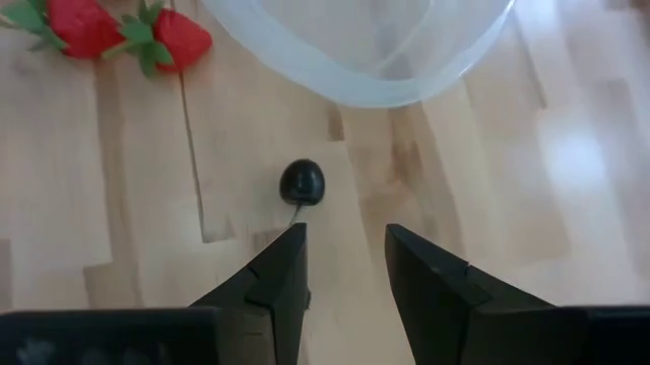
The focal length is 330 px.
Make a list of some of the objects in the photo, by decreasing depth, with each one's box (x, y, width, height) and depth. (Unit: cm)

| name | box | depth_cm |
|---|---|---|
| translucent plastic bowl | [203, 0, 311, 107] | 20.3 |
| red strawberry | [103, 0, 109, 77] | 15.8 |
| red strawberry | [0, 0, 124, 59] | 15.7 |

